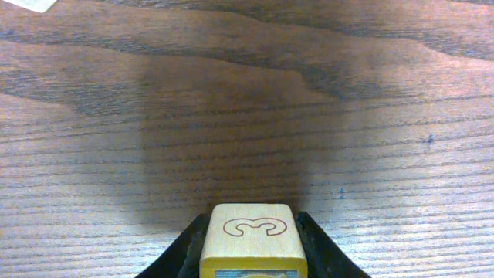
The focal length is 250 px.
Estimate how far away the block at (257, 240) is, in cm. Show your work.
Actual size ≈ 2.9 cm
Edges: (205, 240), (300, 240)
Size in pixels = 300 - 205 = 95 px
Distance from the camera = focal length · actual size / size in pixels = 250 · 2.9 / 95 = 7.6 cm
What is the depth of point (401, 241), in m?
0.103
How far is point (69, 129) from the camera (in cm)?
8.7
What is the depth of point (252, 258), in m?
0.068
